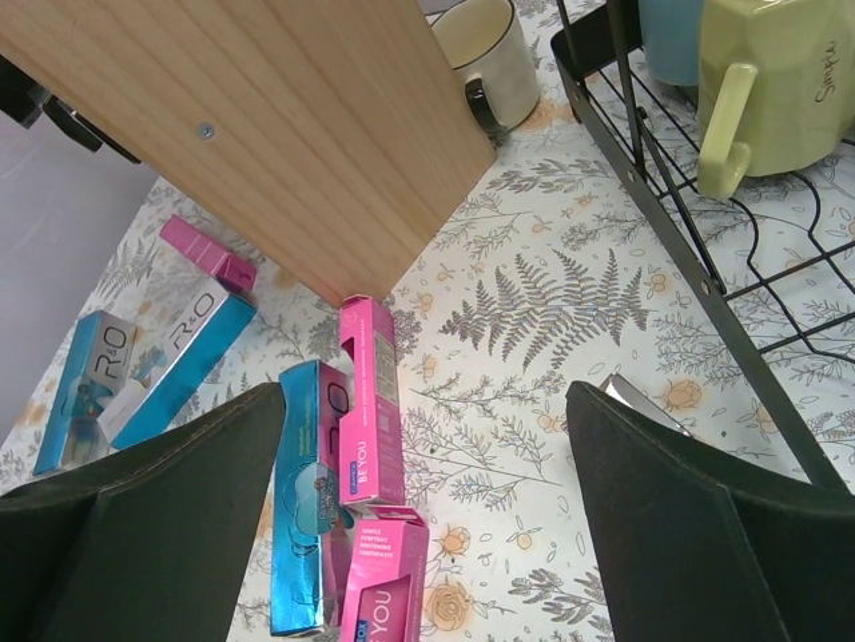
Q: When the gripper slides sideways to push the yellow-green mug seen at [776, 106], which side of the gripper trails, left or right, from the camera's view?
A: left
Q: To give the yellow-green mug seen at [776, 106] more sideways clearance from the cream mug seen at [478, 32], which way should the yellow-green mug seen at [776, 106] be slid in the image, right or left?
A: right
Q: Would the cream mug seen at [478, 32] lead if the yellow-green mug seen at [776, 106] and the cream mug seen at [478, 32] got reeled in toward the camera together?
A: no
Q: If a torch held at the camera lights two identical objects, which ends up lit more weakly, the yellow-green mug seen at [776, 106] or the cream mug seen at [478, 32]?
A: the cream mug
